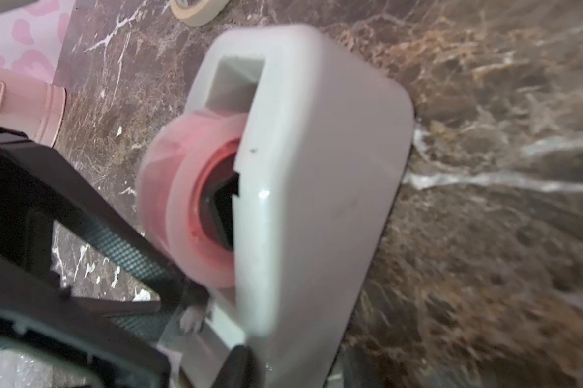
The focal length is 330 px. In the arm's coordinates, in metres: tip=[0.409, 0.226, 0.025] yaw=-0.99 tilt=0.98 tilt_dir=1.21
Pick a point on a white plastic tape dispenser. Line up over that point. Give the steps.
White plastic tape dispenser: pixel (317, 166)
Going straight down, the gripper lands at: (297, 363)
Error right in the image ~ 0.023 m
Error up in the image ~ 0.047 m
Image right, in the arm's axes = (cos(yaw), sin(yaw)) = (cos(-0.99), sin(-0.99)) = (0.549, -0.836)
Image up, in the arm's axes = (-sin(yaw), cos(yaw)) = (0.836, 0.549)
Move = error right * image right + error up * image up = 0.023 * (0.549, -0.836) + 0.047 * (0.836, 0.549) = (0.052, 0.007) m
Goal = tip + move = (0.409, 0.226) + (0.052, 0.007) = (0.461, 0.233) m
Distance to move = sqrt(0.052**2 + 0.007**2) = 0.052 m
Already lined up (within 0.02 m)? 0.052 >= 0.02, so no
